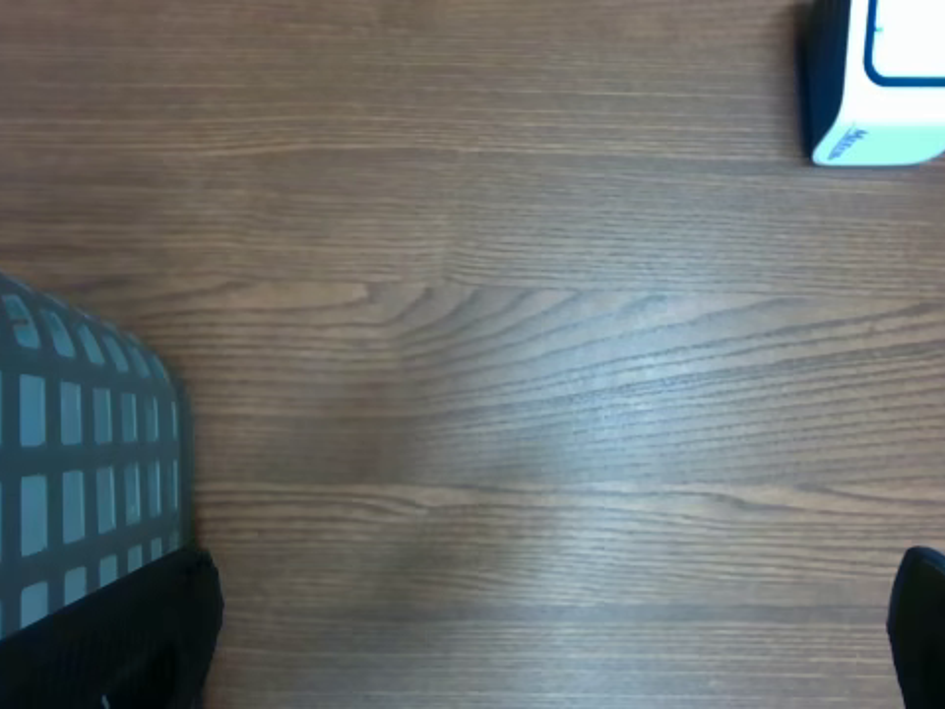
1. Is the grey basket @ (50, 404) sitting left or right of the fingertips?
left
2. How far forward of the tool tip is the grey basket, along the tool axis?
12.8 centimetres
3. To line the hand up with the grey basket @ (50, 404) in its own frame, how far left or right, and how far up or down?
18.0 centimetres left, 4.5 centimetres down
